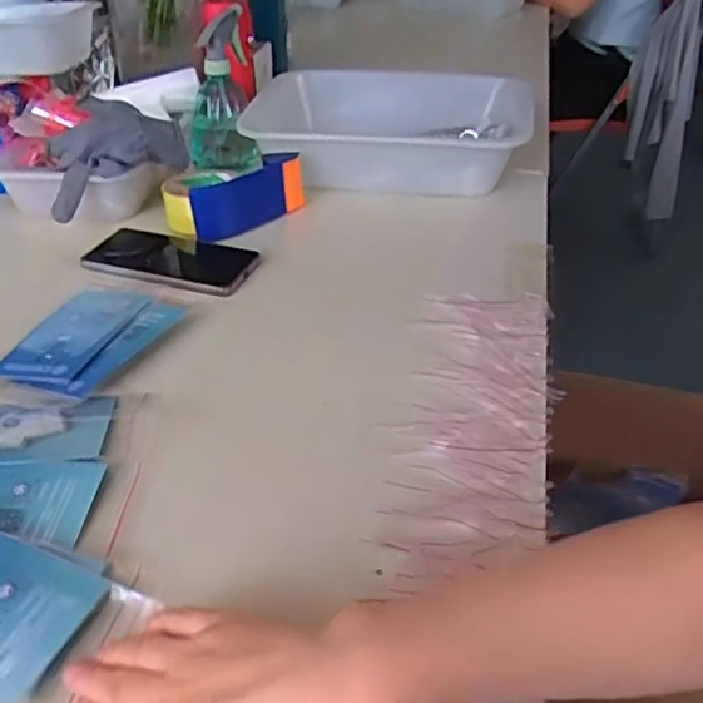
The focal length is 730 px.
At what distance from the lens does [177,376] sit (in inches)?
22.41

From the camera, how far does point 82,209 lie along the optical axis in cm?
80.3

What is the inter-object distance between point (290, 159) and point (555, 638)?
2.137ft

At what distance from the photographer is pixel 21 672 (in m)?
0.35

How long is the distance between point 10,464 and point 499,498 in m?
0.32

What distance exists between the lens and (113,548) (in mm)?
428

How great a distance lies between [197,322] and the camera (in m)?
0.63

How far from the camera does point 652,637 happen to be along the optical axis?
30.1cm

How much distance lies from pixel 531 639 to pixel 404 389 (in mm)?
271

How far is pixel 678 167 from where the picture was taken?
2.27 m

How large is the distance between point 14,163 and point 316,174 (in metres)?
0.34

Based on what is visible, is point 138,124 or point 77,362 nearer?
point 77,362

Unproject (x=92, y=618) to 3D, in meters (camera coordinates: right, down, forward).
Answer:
(-0.137, 0.141, 0.379)

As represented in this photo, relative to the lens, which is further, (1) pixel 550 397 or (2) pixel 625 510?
(2) pixel 625 510

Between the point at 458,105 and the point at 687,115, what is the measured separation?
1.50 metres

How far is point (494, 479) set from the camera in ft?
1.56

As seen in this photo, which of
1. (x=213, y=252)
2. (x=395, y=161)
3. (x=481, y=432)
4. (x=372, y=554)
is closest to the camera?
(x=372, y=554)

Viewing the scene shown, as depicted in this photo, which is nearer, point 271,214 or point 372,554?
point 372,554

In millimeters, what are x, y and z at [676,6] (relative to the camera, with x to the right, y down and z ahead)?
(859, -915, 1962)

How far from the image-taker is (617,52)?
7.207ft

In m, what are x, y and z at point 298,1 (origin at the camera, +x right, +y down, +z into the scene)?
(-0.147, -0.976, 2.007)

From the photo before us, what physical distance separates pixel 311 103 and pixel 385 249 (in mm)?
246

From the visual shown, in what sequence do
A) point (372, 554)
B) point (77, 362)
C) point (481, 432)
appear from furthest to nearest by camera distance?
point (77, 362)
point (481, 432)
point (372, 554)
